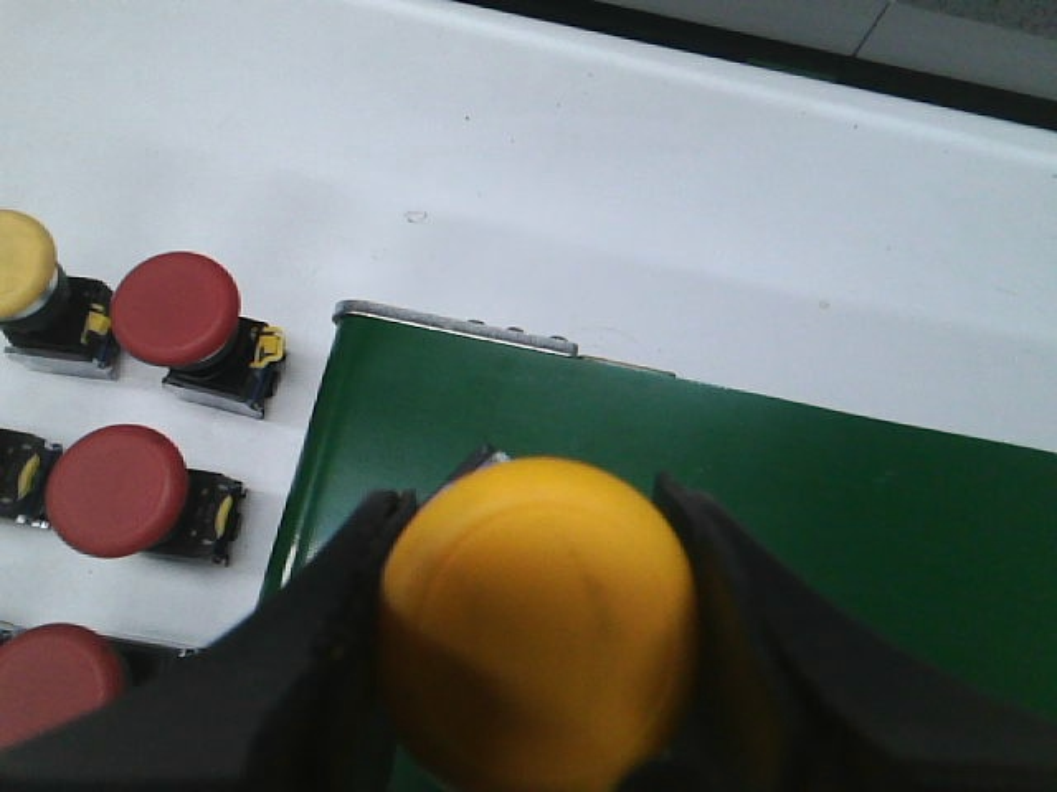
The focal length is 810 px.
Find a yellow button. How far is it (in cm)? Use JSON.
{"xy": [27, 246], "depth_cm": 25.4}
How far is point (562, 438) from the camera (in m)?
0.253
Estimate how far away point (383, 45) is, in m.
0.381
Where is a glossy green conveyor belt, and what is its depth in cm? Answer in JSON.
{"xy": [919, 527], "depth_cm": 25.2}
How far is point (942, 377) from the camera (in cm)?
34.4
